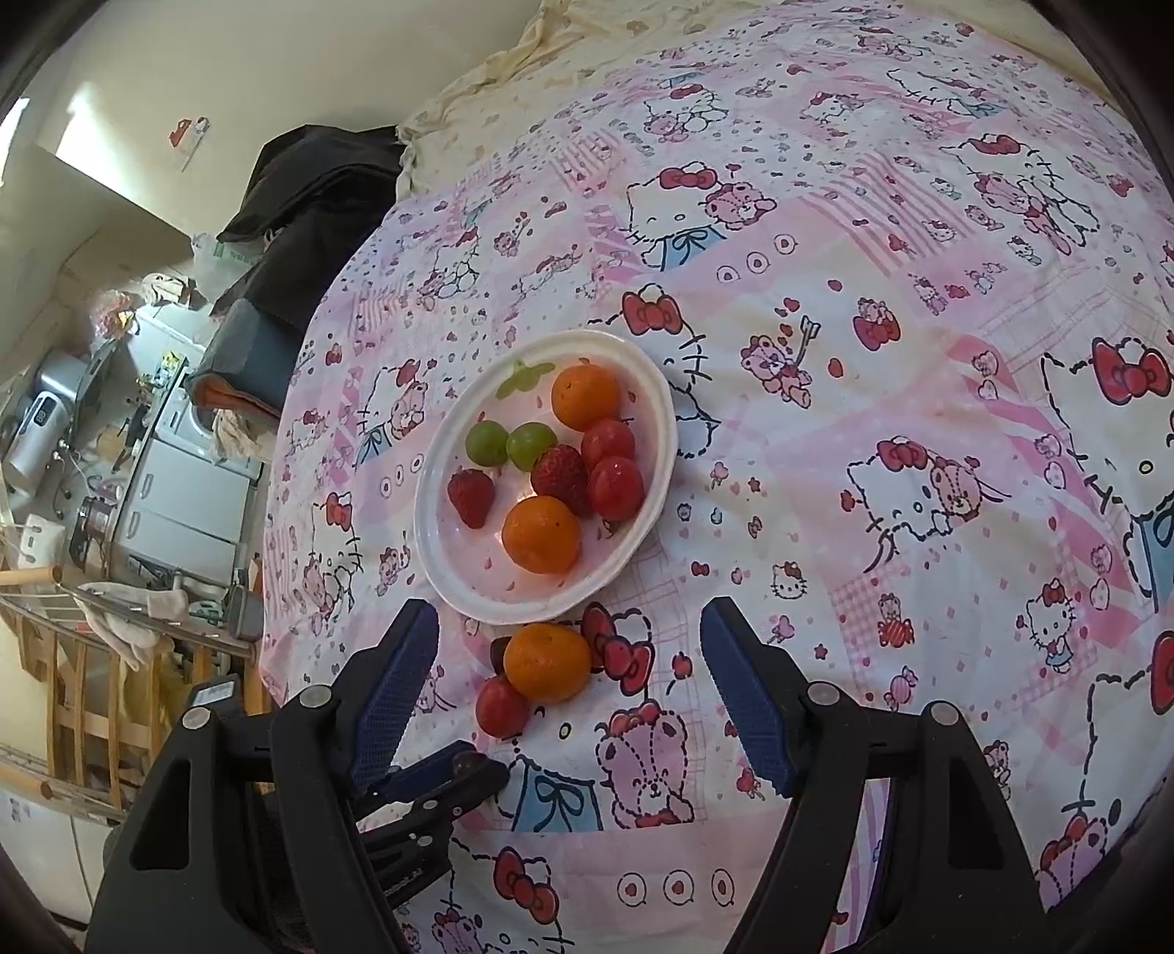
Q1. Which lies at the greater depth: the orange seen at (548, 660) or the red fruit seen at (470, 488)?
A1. red fruit

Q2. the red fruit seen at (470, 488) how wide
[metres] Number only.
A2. 0.032

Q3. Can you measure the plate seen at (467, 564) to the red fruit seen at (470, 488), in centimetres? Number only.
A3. 5.1

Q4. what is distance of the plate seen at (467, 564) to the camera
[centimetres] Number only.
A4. 29.4

